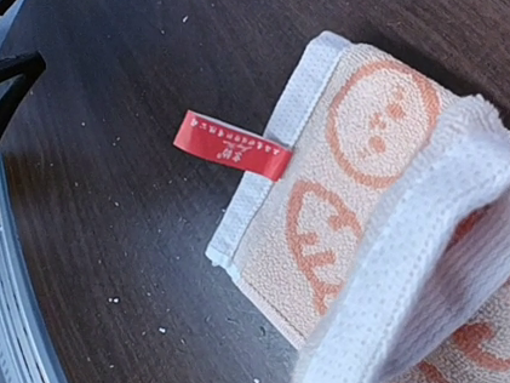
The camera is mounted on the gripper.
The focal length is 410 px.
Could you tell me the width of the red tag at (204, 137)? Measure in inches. 0.6 inches.
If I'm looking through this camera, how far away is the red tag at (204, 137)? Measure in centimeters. 16.1 centimeters.
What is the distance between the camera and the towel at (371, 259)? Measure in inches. 3.3 inches.
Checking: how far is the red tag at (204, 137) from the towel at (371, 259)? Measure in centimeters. 10.2 centimeters.
